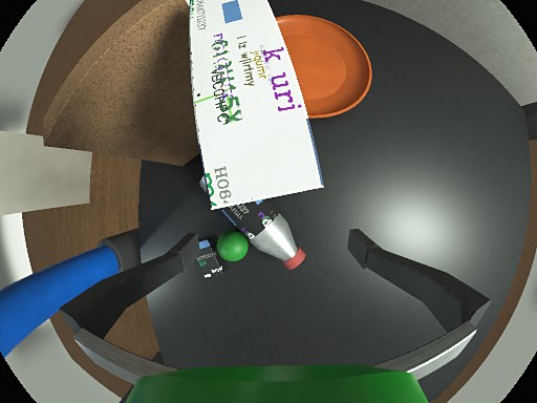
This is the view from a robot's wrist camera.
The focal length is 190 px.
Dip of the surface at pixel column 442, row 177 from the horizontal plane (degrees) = 0°
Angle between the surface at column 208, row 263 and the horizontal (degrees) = 0°
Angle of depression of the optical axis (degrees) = 84°
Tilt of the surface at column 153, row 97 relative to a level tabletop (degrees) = 90°
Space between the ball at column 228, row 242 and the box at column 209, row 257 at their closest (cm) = 1.9 cm
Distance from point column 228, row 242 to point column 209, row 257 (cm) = 6.3 cm
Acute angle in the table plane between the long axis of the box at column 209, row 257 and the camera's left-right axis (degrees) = 71°
